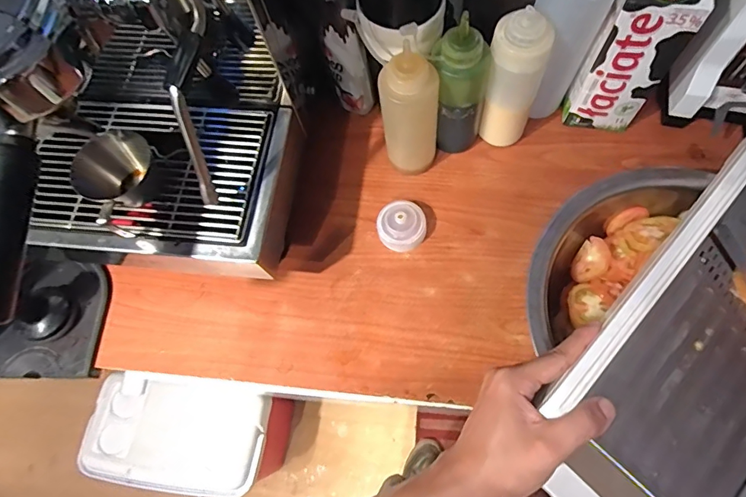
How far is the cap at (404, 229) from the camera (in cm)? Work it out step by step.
Opposite edges: (401, 200), (401, 253)
Actual size ≈ 5.9 cm
Apparent size = 253 - 200 = 53 px
Focal length ≈ 460 px
Distance = focal length × actual size / apparent size = 460 × 5.9 / 53 = 51.2 cm
